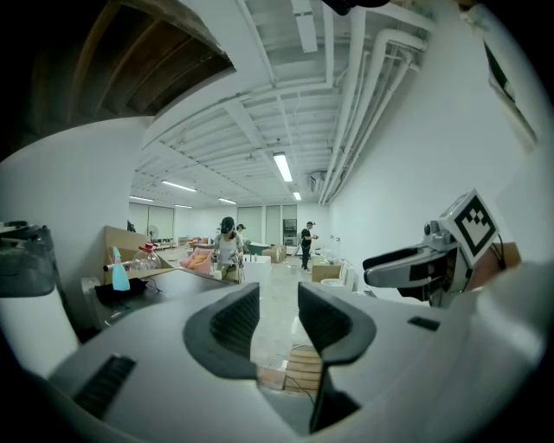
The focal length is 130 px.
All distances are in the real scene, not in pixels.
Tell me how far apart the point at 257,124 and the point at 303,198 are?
3536mm

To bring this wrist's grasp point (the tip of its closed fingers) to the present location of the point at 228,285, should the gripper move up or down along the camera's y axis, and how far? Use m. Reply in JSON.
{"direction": "down", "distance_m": 0.294}

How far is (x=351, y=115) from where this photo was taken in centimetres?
104.8

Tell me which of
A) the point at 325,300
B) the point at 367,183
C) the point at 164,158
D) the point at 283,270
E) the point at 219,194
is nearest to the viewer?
the point at 325,300

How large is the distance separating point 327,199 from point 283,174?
2732 mm

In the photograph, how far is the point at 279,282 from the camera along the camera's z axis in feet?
10.39

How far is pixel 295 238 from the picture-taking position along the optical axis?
4.89 meters

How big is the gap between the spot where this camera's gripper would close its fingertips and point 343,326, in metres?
0.06

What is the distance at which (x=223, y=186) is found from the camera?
13.672 feet

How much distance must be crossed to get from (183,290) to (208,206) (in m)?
5.23

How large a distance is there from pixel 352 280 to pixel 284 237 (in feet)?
10.32

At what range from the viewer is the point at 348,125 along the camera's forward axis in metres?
1.19

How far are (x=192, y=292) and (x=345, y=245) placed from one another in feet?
10.63

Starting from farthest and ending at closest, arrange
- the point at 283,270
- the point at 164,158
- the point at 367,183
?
1. the point at 283,270
2. the point at 164,158
3. the point at 367,183

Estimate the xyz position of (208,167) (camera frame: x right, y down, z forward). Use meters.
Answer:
(-1.676, -1.270, 2.849)

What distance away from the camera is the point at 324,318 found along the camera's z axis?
7.0 centimetres

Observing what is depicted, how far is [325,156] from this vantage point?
238.4cm

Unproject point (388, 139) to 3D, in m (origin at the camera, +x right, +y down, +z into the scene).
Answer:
(1.191, -0.857, 1.018)

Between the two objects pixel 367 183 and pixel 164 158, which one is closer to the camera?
pixel 367 183

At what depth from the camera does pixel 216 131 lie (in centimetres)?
167.5

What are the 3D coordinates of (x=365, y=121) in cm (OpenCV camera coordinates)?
(105.8, -117.3, 116.5)

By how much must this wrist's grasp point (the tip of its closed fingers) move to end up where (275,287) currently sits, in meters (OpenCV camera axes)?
(-0.041, 1.561, 2.769)

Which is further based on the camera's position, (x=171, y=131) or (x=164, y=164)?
(x=164, y=164)

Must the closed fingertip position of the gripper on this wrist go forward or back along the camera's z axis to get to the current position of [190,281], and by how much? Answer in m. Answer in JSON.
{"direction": "forward", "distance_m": 0.497}

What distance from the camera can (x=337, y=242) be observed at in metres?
3.88

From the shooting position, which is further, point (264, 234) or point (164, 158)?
point (264, 234)

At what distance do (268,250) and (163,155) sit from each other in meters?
4.28
